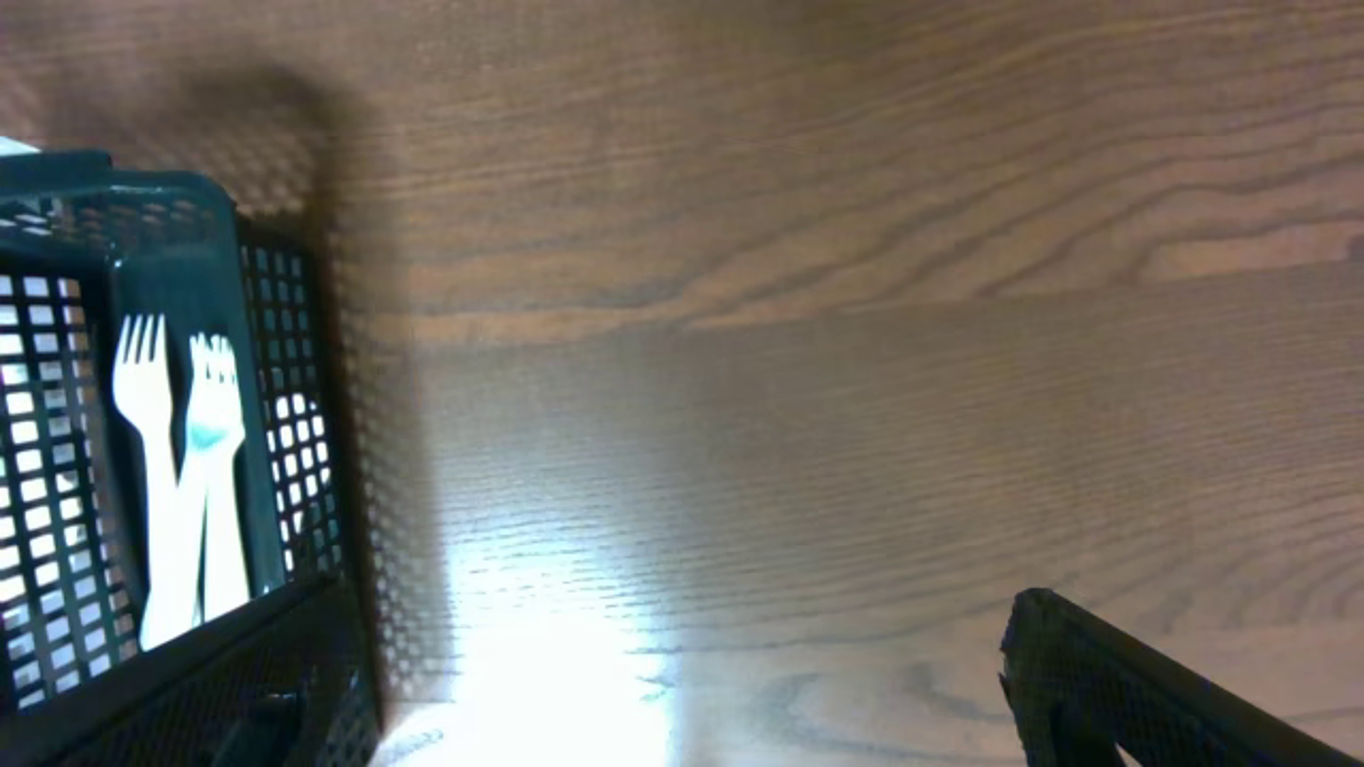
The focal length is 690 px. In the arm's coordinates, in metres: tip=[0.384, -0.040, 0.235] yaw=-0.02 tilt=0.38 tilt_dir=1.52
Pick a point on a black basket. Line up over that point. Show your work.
Black basket: at (124, 243)
Going straight down, the gripper lands at: (671, 428)
Offset right in the picture ≈ -0.252 m
Offset up in the picture ≈ 0.086 m
Picture right, in the arm's axes = (cos(yaw), sin(yaw)) = (cos(-0.02), sin(-0.02)) = (1.000, -0.020)
Picture up, in the arm's axes = (-sin(yaw), cos(yaw)) = (0.020, 1.000)
Move = offset right × picture right + offset up × picture up = -0.252 × (1.000, -0.020) + 0.086 × (0.020, 1.000) = (-0.250, 0.091) m
Target = tip + move = (0.384, -0.040) + (-0.250, 0.091) = (0.134, 0.051) m
Length of the move = √((-0.250)² + 0.091²) = 0.266 m
Lined up before the move (within 0.02 m)? 0.266 ≥ 0.02, so no
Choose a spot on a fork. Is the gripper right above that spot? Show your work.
Fork: at (143, 403)
Going straight down, the gripper lands at: (671, 428)
Offset right in the picture ≈ -0.254 m
Offset up in the picture ≈ 0.012 m
Picture right, in the arm's axes = (cos(yaw), sin(yaw)) = (cos(-0.02), sin(-0.02)) = (1.000, -0.020)
Picture up, in the arm's axes = (-sin(yaw), cos(yaw)) = (0.020, 1.000)
Move = offset right × picture right + offset up × picture up = -0.254 × (1.000, -0.020) + 0.012 × (0.020, 1.000) = (-0.254, 0.017) m
Target = tip + move = (0.384, -0.040) + (-0.254, 0.017) = (0.130, -0.023) m
Length of the move = √((-0.254)² + 0.017²) = 0.255 m
Lined up (within 0.02 m)? 0.255 ≥ 0.02, so no
